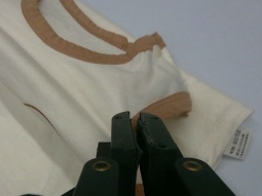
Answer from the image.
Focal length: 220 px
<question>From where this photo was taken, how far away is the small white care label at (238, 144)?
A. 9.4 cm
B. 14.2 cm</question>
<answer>B</answer>
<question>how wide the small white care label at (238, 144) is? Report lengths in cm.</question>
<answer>1.2 cm</answer>
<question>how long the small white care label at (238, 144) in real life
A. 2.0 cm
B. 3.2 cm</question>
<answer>A</answer>
